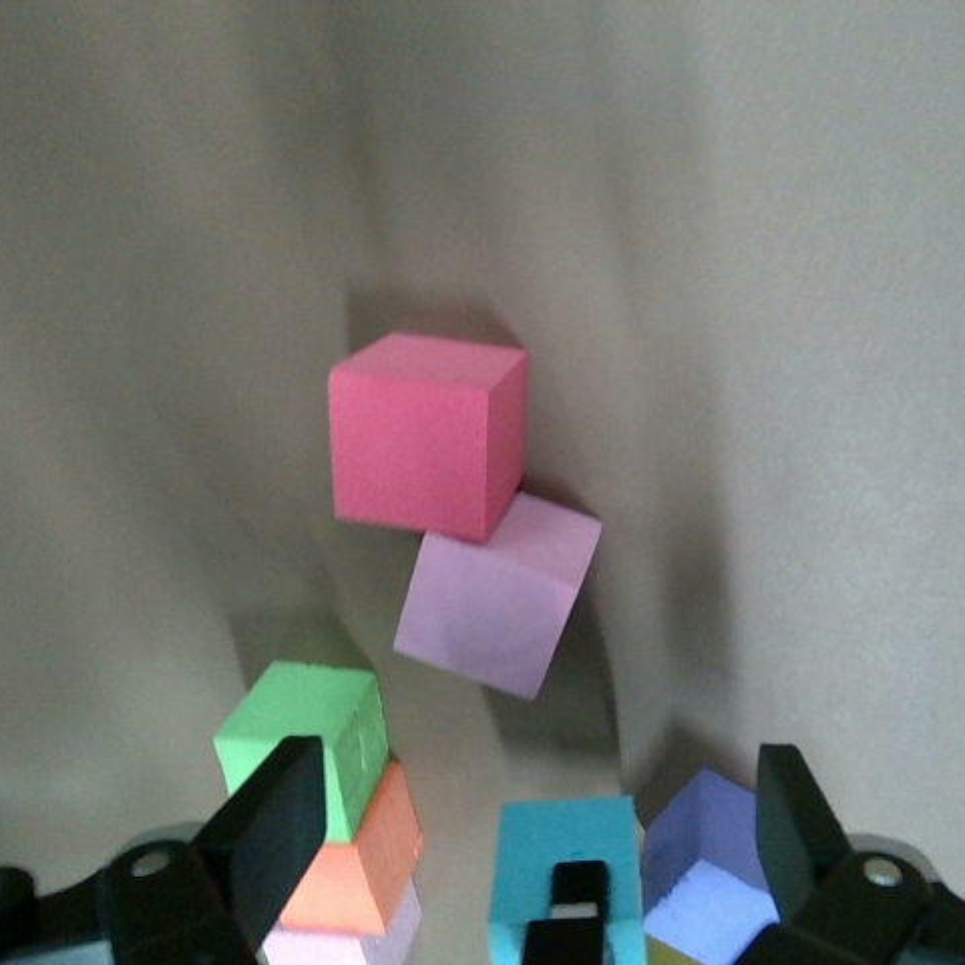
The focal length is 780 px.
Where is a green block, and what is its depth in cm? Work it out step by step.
Location: (296, 698)
Opposite edges: (242, 703), (381, 771)
Size in pixels = √((381 - 242)² + (771 - 703)²) = 155 px
Actual size ≈ 7.8 cm
Distance from the camera = focal length · actual size / size in pixels = 780 · 7.8 / 155 = 39.3 cm
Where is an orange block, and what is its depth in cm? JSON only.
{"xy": [354, 883], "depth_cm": 38.8}
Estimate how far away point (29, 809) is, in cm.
49.4
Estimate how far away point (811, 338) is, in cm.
30.7
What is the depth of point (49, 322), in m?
0.356
